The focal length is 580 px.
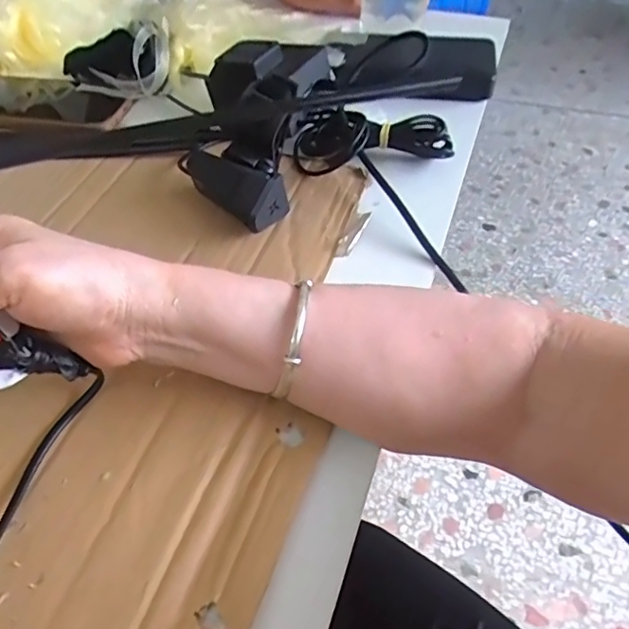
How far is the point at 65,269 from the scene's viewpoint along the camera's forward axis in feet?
0.806

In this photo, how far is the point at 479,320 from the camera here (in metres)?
0.271

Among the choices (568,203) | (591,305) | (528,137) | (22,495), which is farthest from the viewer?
(528,137)

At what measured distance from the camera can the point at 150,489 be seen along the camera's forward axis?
0.284 m

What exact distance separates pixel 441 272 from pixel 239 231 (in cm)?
14.0

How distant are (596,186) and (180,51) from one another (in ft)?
4.890

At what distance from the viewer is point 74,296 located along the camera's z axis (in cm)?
24.7

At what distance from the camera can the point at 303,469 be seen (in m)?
0.292

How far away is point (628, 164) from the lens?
68.31 inches

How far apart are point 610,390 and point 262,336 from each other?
156mm

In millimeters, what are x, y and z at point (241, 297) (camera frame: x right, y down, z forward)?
(-35, -8, 274)

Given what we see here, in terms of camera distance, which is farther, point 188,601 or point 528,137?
point 528,137

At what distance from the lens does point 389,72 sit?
51.4cm

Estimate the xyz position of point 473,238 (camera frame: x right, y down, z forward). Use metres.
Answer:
(0.421, -0.202, 1.529)

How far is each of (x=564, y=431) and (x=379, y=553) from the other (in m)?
0.358

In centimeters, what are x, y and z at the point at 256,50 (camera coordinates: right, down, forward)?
(-4.6, -20.7, 45.3)

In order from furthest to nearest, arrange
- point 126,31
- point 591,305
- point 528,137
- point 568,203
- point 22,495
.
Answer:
point 528,137, point 568,203, point 591,305, point 126,31, point 22,495

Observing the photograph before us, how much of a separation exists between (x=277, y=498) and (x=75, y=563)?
9.5 cm

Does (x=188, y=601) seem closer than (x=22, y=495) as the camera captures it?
Yes

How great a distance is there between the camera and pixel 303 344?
0.887 feet

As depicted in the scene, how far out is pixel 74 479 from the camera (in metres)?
0.286

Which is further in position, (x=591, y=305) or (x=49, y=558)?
(x=591, y=305)

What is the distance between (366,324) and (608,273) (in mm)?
1353
